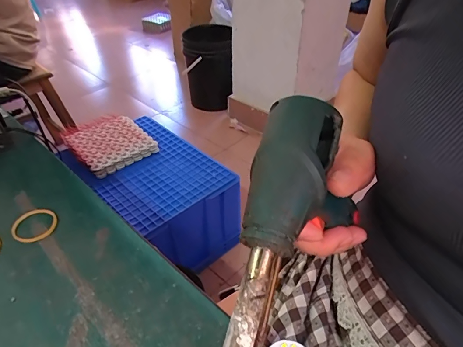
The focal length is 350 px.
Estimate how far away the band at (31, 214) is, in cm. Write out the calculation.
Edges: (12, 236), (56, 214)
Actual span: about 3.8 cm
Apparent span = sqrt((56 - 12)^2 + (236 - 214)^2) = 49 px
Distance = focal length * actual span / apparent span = 350 * 3.8 / 49 = 27.1 cm
